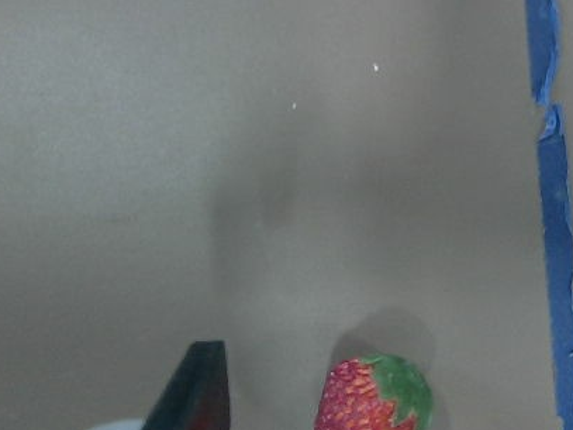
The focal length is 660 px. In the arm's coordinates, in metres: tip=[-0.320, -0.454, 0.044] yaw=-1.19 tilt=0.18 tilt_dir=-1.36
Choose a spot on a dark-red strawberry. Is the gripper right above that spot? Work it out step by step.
Dark-red strawberry: at (375, 406)
Where the gripper would land: (389, 290)
Error right in the picture ≈ -0.009 m
Error up in the picture ≈ -0.025 m
Picture right, in the arm's axes = (cos(yaw), sin(yaw)) = (cos(-1.19), sin(-1.19)) = (0.372, -0.928)
Picture up, in the arm's axes = (-sin(yaw), cos(yaw)) = (0.928, 0.372)
Move = error right × picture right + error up × picture up = -0.009 × (0.372, -0.928) + (-0.025) × (0.928, 0.372) = (-0.027, -0.001) m
Target = tip + move = (-0.320, -0.454) + (-0.027, -0.001) = (-0.347, -0.455) m
Distance to move = √((-0.027)² + (-0.001)²) = 0.027 m
Lined up (within 0.02 m)? 0.027 ≥ 0.02, so no
